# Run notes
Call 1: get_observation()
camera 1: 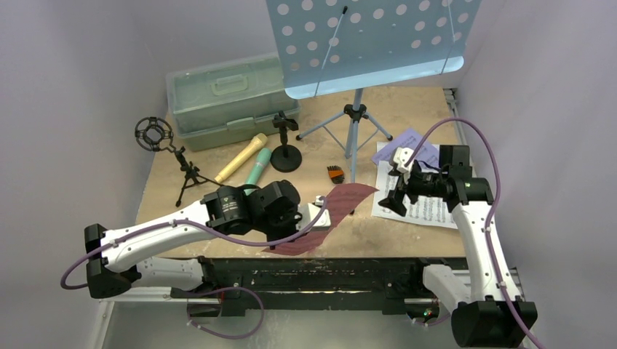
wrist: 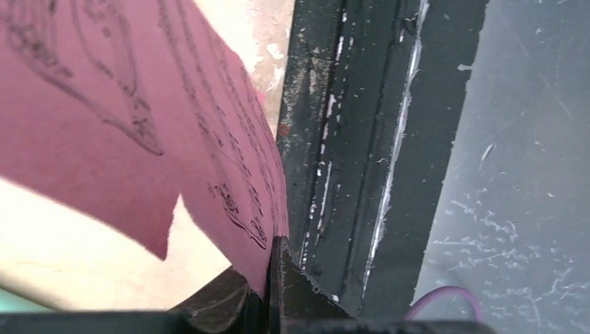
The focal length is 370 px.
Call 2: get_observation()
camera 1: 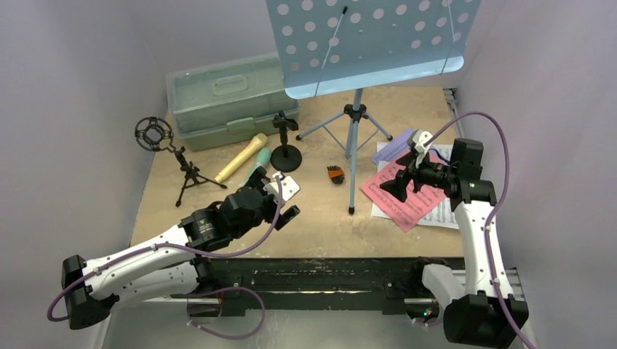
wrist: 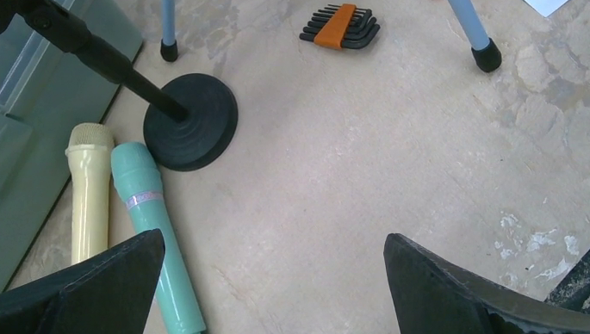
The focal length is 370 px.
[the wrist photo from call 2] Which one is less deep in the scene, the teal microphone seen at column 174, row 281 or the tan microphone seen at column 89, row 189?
teal microphone
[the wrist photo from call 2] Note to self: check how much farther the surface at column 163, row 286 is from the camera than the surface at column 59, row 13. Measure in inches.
3.2
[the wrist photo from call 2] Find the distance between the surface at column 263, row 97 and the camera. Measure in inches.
15.4
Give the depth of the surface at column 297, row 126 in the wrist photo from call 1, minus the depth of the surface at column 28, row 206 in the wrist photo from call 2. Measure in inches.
-3.0
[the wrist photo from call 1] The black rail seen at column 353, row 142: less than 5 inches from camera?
no
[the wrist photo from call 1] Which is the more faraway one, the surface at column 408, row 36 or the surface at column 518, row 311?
surface at column 518, row 311
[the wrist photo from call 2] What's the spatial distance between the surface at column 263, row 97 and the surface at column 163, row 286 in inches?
8.2
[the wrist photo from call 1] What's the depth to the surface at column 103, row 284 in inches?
13.2
